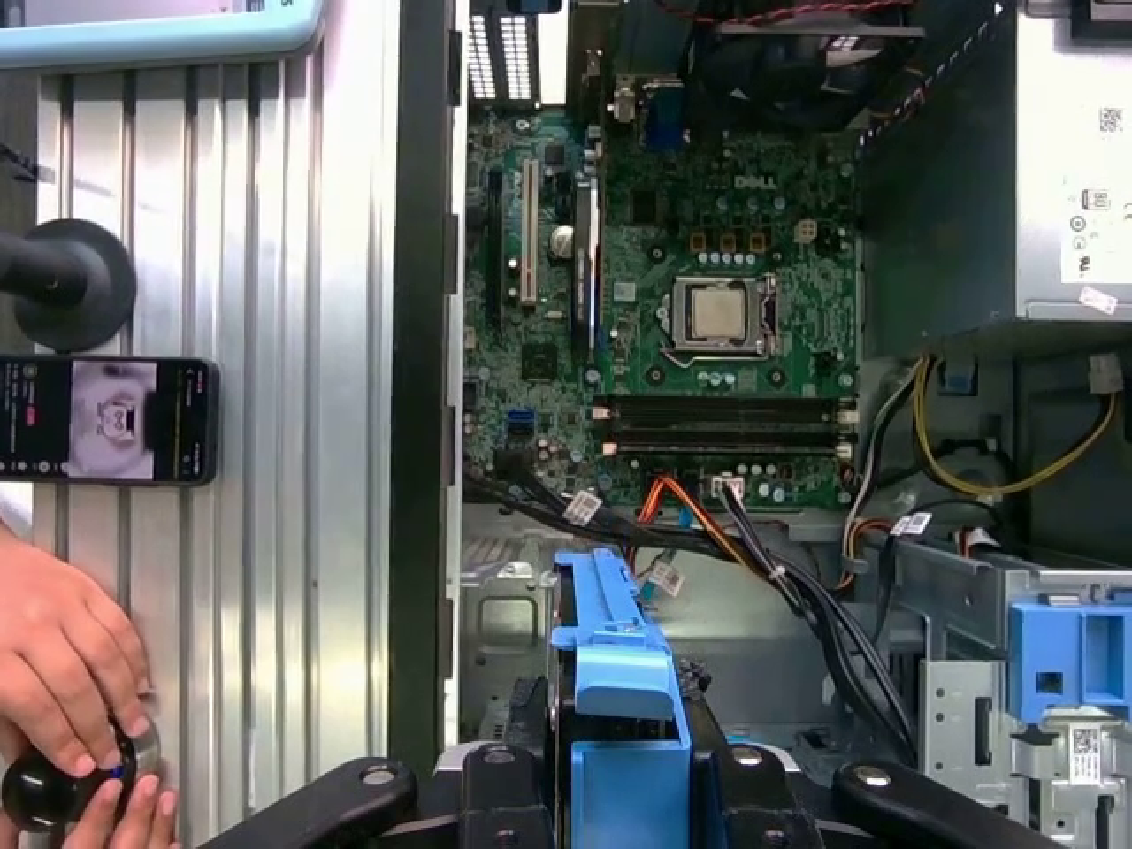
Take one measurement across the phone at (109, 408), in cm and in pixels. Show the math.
Actual span ≈ 7.8 cm
Edge pixels: (108, 483), (110, 357)
Span in pixels = √((110 - 108)² + (483 - 357)²) = 126 px
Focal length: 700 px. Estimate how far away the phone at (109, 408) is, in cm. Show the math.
Distance = focal length · actual span / span in pixels = 700 · 7.8 / 126 = 43.3 cm
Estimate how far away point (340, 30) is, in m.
0.44
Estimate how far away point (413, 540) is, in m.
0.27
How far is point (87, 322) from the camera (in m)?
0.43
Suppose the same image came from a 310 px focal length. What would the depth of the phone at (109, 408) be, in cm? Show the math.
Distance = focal length · actual span / span in pixels = 310 · 7.8 / 126 = 19.2 cm
